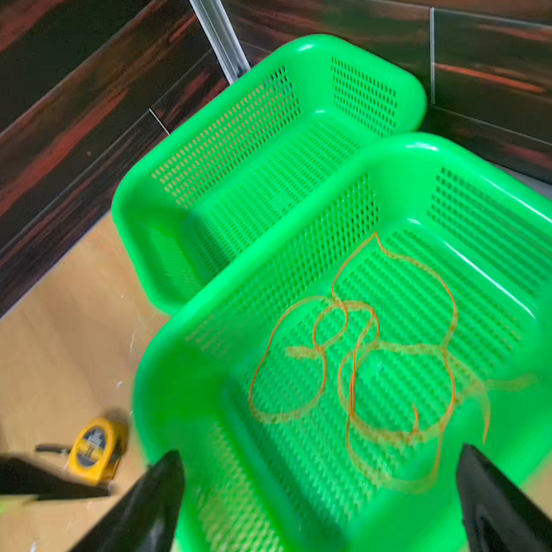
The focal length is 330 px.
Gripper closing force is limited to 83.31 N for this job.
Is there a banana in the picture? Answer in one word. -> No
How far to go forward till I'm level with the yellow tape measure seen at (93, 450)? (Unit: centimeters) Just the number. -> 19.4
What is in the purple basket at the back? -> The basket at the back is green, not purple, and it looks empty.
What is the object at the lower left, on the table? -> A yellow tape measure
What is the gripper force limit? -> 83.31 N
